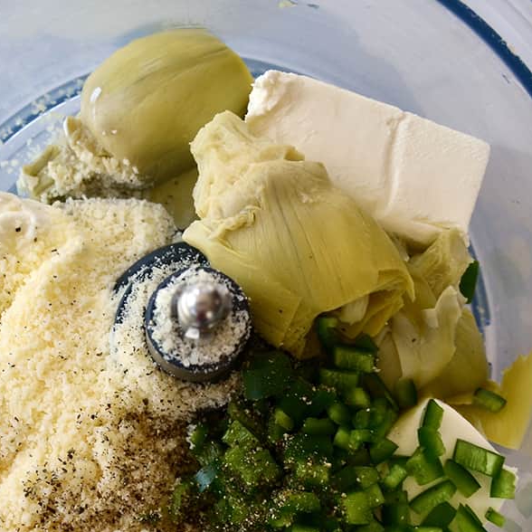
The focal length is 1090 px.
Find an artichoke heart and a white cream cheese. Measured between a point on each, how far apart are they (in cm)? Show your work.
Artichoke heart: pixel (289, 235), depth ≈ 24.3 cm
White cream cheese: pixel (375, 153), depth ≈ 26.3 cm
Gap across the image ≈ 3.2 cm
Depth gap = 26.3 - 24.3 = 2.0 cm
Straight-line distance = √(gap across the image² + depth gap²) = √(3.2² + 2.0²) = 3.8 cm
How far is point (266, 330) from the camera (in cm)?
25.5
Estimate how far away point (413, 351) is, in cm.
26.2
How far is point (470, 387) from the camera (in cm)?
27.3
